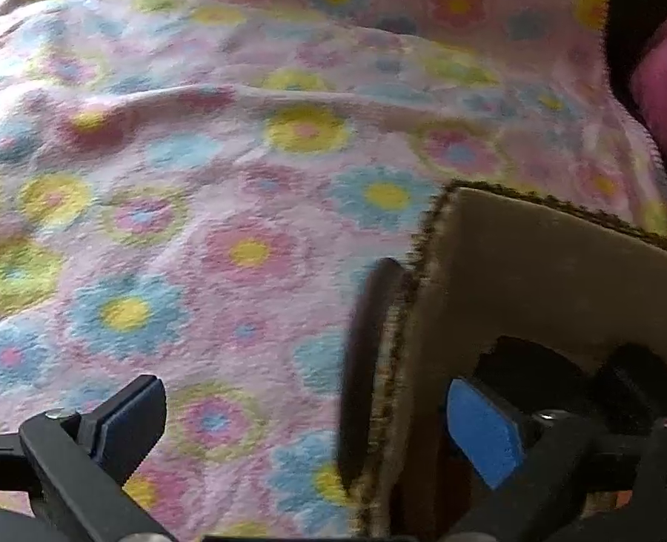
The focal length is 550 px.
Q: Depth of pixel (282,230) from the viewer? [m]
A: 0.346 m
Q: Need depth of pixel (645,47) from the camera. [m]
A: 0.527 m
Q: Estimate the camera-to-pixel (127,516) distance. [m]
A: 0.068 m
